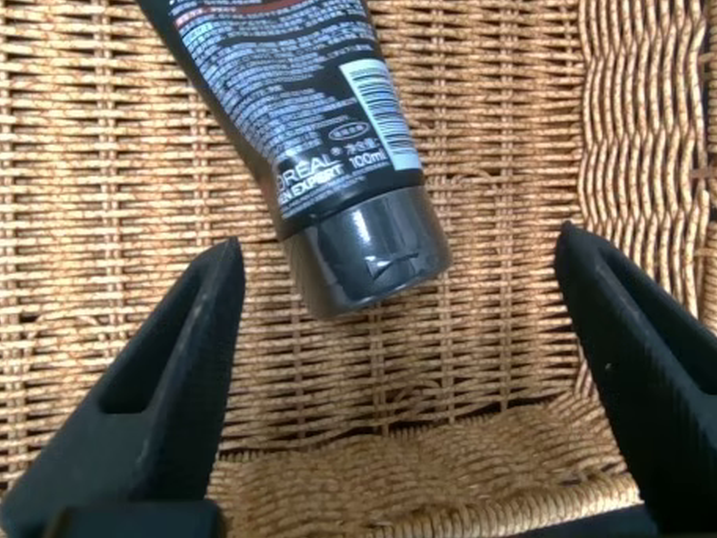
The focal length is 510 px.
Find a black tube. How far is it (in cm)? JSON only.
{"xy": [290, 112], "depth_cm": 13.7}
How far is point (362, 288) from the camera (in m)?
0.139
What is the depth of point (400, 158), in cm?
14.2
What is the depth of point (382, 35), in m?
0.182
